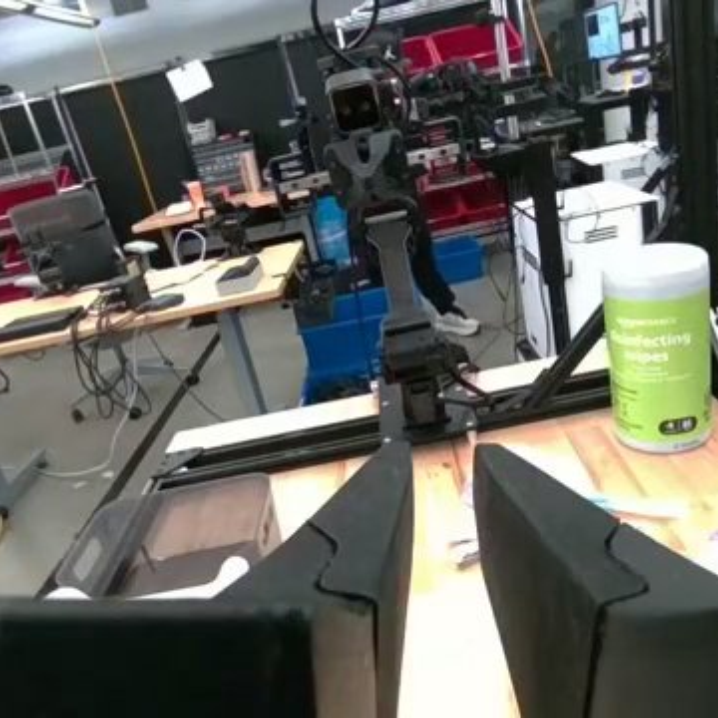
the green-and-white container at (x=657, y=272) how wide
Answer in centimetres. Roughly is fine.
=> 10
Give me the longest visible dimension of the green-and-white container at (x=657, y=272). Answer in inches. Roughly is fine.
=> 9
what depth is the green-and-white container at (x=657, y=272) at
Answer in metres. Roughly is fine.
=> 0.64
